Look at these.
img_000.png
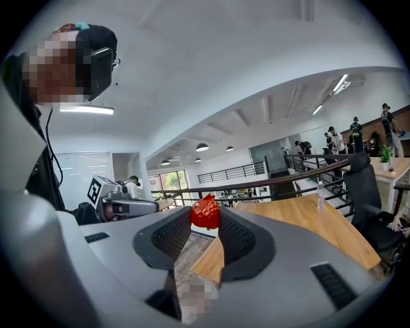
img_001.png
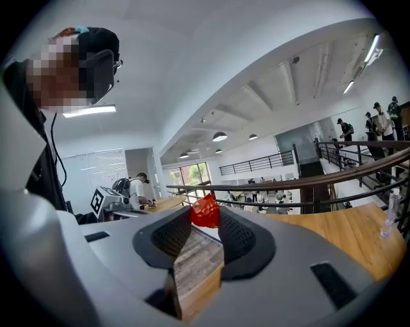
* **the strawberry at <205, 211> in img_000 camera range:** 10.1 cm.
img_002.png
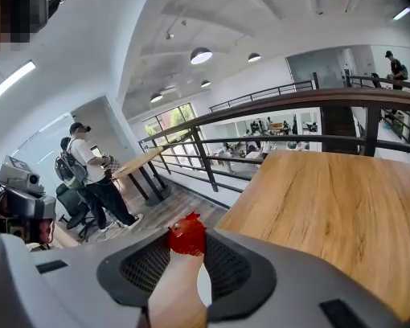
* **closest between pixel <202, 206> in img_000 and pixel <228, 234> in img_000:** Pixel <228, 234> in img_000.
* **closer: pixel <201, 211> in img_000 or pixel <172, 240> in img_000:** Pixel <172, 240> in img_000.
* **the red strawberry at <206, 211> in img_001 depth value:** 10.2 cm.
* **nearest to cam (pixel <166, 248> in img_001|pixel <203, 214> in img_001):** Pixel <166, 248> in img_001.
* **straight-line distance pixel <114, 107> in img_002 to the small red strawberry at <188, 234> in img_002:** 258.4 cm.
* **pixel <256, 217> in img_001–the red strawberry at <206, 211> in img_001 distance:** 5.2 cm.
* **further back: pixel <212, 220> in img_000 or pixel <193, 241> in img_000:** Pixel <193, 241> in img_000.
